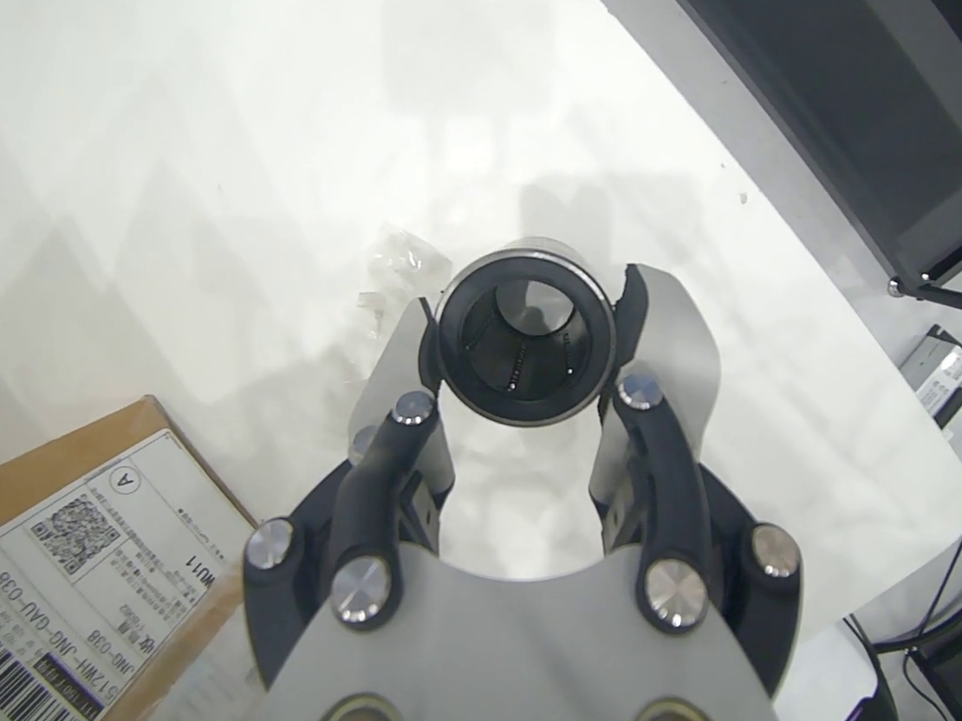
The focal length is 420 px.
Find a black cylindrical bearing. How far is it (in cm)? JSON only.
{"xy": [527, 340], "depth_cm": 14.4}
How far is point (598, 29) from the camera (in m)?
0.15
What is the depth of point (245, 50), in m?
0.17
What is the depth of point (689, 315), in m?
0.10
